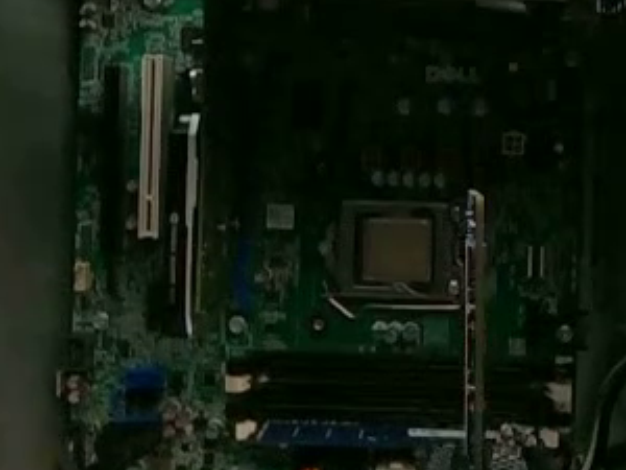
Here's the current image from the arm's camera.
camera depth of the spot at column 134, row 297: 41.5 centimetres
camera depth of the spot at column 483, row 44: 38.4 centimetres
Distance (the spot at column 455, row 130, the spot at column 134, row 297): 17.4 centimetres
